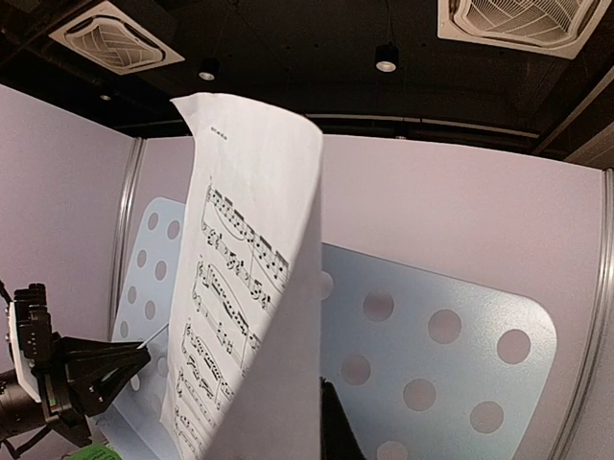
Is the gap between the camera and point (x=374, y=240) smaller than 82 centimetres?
Yep

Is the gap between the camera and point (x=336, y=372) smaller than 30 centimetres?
Yep

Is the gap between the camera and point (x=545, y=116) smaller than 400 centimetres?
Yep

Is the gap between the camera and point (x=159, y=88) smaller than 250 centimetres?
Nope

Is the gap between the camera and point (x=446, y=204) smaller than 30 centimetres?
Nope

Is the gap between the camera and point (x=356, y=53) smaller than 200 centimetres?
Nope

